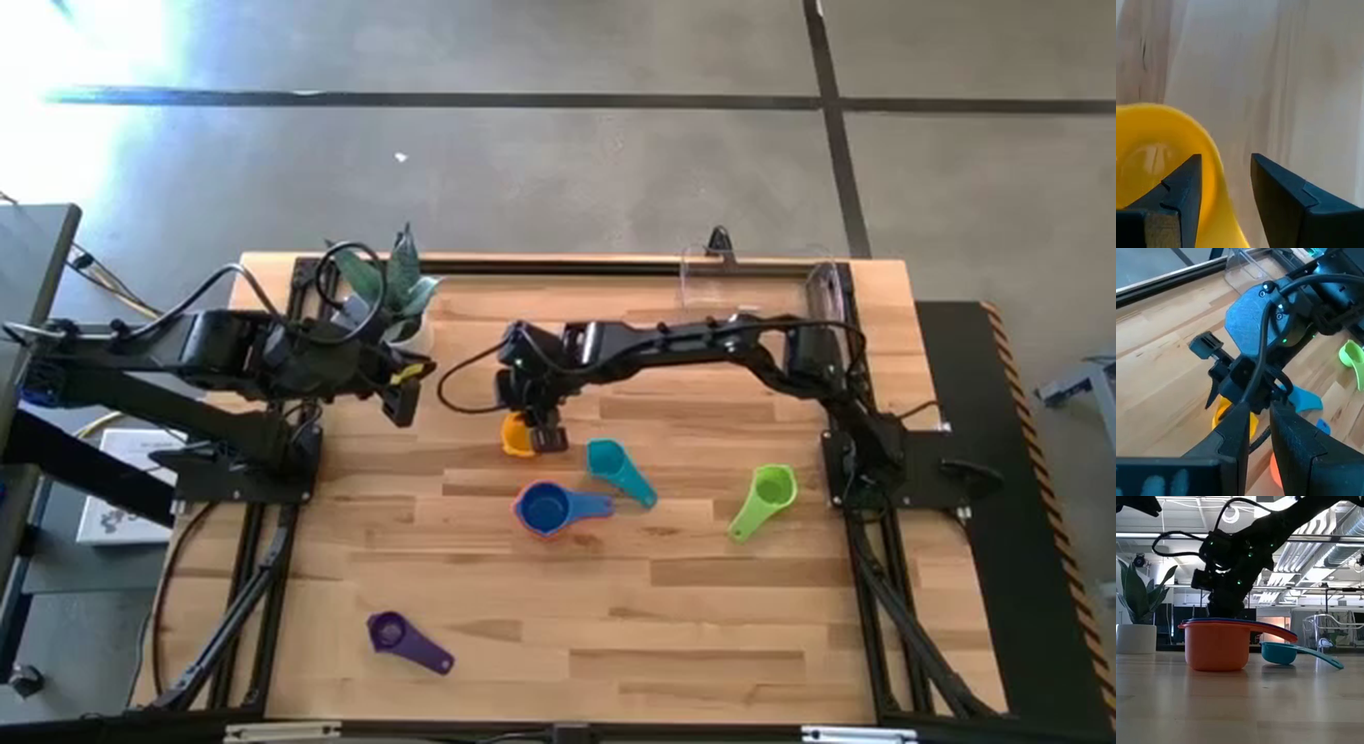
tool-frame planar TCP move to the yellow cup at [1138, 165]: left: 5.2 centimetres and down: 1.3 centimetres
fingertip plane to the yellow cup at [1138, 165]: 1.8 centimetres
